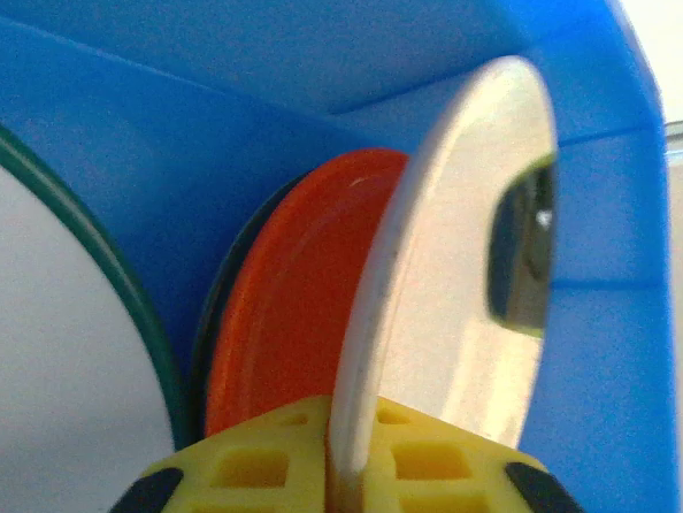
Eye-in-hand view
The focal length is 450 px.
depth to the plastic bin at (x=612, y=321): 0.180m.
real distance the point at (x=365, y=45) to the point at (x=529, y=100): 0.050m.
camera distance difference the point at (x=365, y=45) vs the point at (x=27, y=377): 0.028m.
